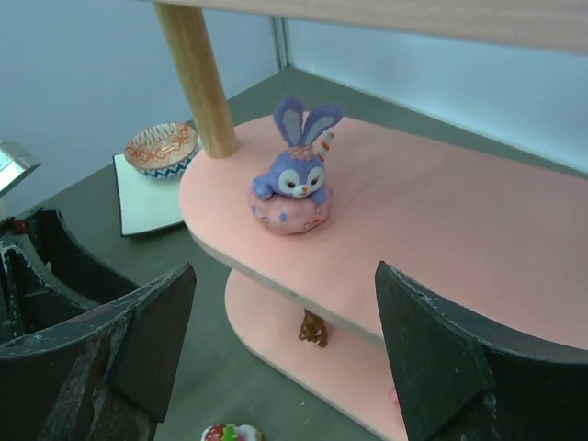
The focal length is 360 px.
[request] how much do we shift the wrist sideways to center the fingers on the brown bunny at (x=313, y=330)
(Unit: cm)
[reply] 2.3 cm to the right, more or less.
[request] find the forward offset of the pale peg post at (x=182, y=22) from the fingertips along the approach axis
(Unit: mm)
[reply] The pale peg post at (x=182, y=22): 168 mm.
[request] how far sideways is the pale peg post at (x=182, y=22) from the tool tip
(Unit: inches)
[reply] It's 2.7 in to the left.
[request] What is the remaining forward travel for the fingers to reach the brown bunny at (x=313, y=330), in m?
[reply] 0.061 m forward.
